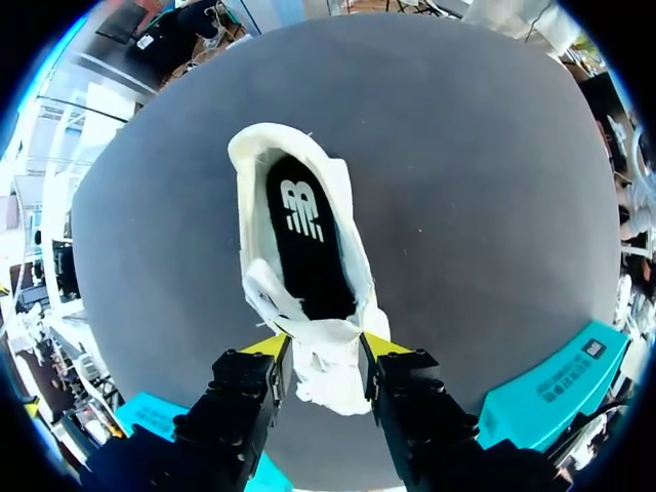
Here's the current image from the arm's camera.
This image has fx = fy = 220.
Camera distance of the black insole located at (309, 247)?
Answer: about 0.189 m
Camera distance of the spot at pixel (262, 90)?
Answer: about 0.221 m
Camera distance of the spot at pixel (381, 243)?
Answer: about 0.220 m
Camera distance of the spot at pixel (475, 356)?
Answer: about 0.214 m
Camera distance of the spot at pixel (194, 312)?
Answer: about 0.262 m
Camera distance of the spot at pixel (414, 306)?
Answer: about 0.221 m
